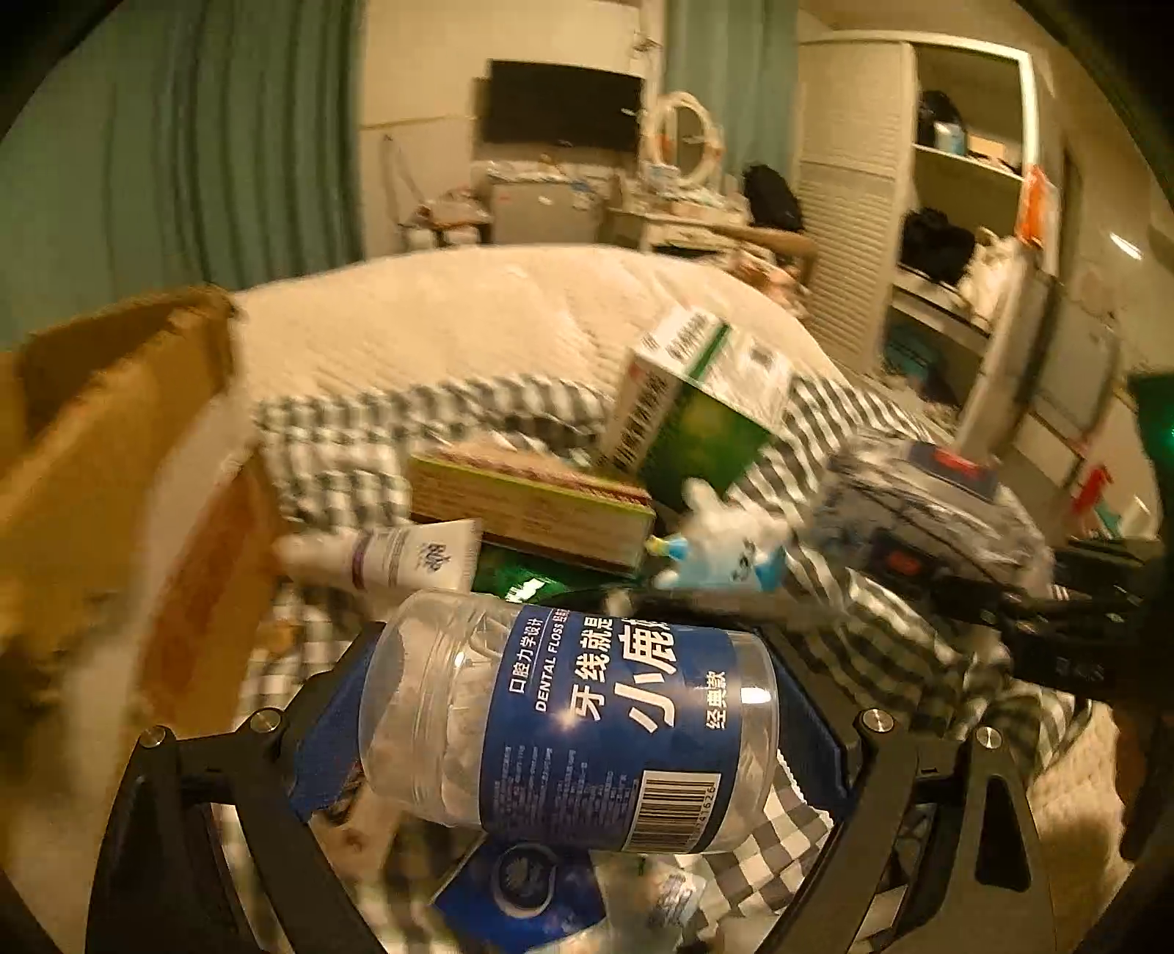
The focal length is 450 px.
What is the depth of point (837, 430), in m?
0.292
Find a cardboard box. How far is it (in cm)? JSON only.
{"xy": [703, 395], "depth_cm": 19.7}
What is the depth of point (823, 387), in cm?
30.0
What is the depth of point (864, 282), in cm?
170.7
